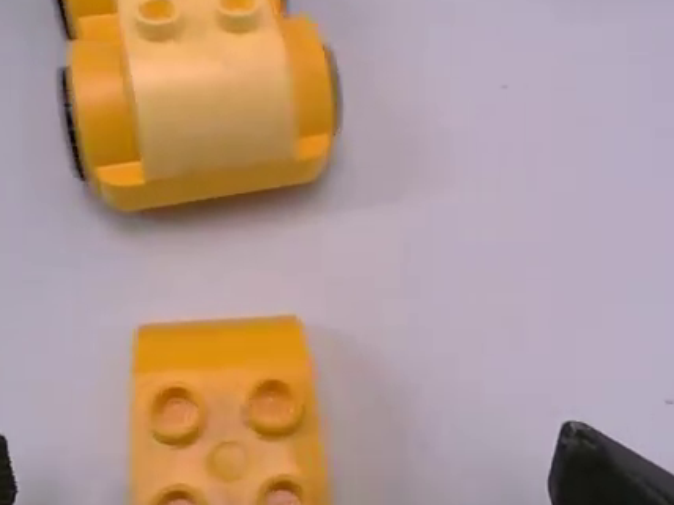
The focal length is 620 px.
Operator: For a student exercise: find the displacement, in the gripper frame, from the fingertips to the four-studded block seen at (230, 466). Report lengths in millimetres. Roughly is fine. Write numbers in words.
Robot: left eight millimetres, down two millimetres, forward one millimetre
